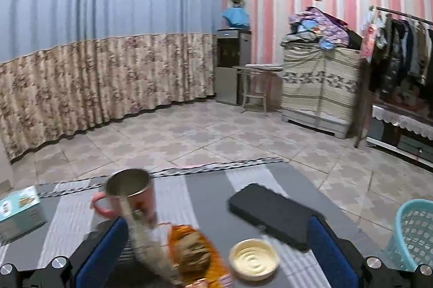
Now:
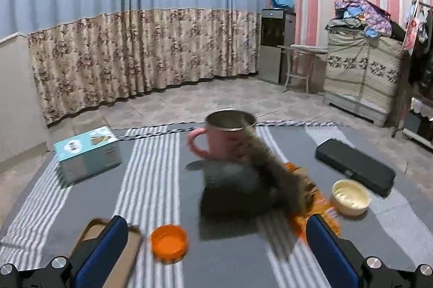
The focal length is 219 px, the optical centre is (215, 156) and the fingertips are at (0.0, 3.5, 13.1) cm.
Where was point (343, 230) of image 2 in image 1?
out of view
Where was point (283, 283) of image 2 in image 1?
out of view
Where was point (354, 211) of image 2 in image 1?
[254, 277]
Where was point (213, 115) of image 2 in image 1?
[116, 175]
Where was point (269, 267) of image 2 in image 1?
out of view
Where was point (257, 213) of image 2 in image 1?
[142, 281]
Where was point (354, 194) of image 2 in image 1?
[260, 254]
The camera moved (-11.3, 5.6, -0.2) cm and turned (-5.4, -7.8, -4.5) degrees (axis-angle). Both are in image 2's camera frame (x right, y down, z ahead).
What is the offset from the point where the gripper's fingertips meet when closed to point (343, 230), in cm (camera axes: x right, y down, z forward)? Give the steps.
Match in image 1: out of view, so can't triangulate
Depth ≈ 22.5 cm
Right of the camera ≈ 15.8 cm
Down from the camera ≈ 9.1 cm
From the fingertips = (right, down, depth) - fingertips = (15.8, 9.1, 22.5) - (0.0, 3.5, 13.1) = (15.8, 5.6, 9.4) cm
Between the fingers? no
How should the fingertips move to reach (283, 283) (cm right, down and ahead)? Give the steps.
Match in image 1: out of view, so can't triangulate
Depth ≈ 17.7 cm
Right of the camera ≈ 6.6 cm
Down from the camera ≈ 12.2 cm
From the fingertips = (right, down, depth) - fingertips = (6.6, 12.2, 17.7) - (0.0, 3.5, 13.1) = (6.6, 8.7, 4.6) cm
Between the fingers? no
